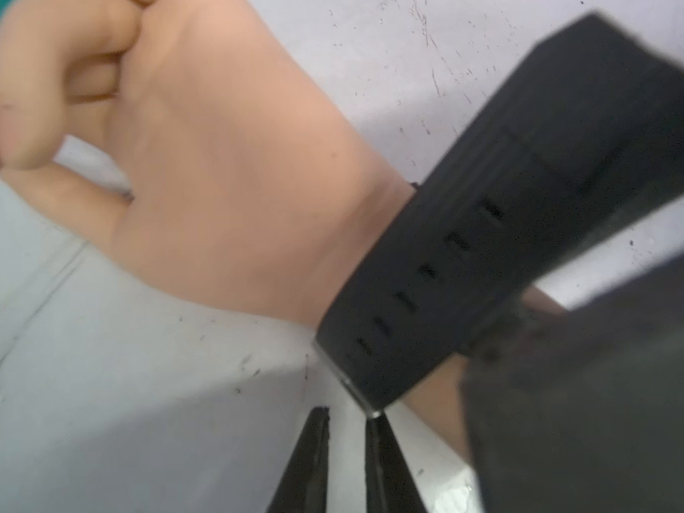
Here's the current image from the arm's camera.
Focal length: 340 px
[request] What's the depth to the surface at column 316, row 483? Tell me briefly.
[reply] Its depth is about 7.0 centimeters.
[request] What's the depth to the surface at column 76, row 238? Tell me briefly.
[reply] Its depth is about 12.6 centimeters.
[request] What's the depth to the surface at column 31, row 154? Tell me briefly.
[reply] Its depth is about 7.1 centimeters.
